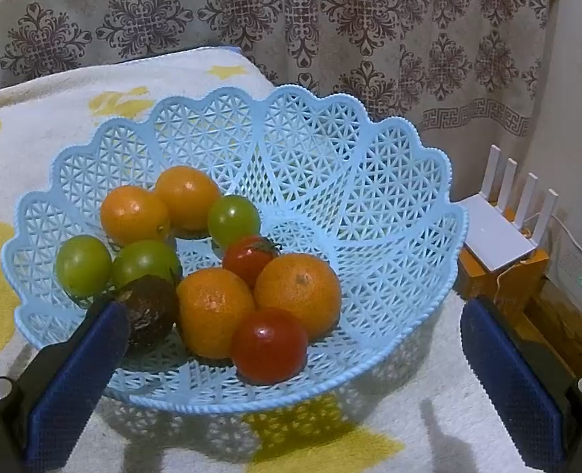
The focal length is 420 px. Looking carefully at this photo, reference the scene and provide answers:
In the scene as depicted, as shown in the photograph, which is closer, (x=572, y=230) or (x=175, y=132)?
(x=175, y=132)

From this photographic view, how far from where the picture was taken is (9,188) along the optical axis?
29.5cm

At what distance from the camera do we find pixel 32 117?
0.388m

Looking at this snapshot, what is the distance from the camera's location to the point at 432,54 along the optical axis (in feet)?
2.448

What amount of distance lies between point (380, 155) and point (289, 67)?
1.238 ft

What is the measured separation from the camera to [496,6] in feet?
2.291

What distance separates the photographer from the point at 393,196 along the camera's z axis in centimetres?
22.1

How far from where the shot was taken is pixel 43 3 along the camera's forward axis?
44.2cm

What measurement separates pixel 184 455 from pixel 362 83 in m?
0.595

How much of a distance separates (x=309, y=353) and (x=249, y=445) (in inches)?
1.85

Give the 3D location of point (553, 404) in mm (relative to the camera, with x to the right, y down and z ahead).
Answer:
(51, 35, 65)

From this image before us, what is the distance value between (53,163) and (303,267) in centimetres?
15.2

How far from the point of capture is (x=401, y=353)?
0.178 m

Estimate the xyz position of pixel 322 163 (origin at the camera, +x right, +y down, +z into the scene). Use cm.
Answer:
(2.0, -4.5, 25.7)

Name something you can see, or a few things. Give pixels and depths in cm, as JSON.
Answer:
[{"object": "white router", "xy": [501, 229], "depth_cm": 88.3}, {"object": "light blue lattice basket", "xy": [350, 174], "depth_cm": 24.6}]

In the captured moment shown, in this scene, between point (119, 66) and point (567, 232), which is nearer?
point (119, 66)

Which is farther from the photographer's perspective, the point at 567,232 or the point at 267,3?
the point at 567,232

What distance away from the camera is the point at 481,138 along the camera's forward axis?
908 millimetres
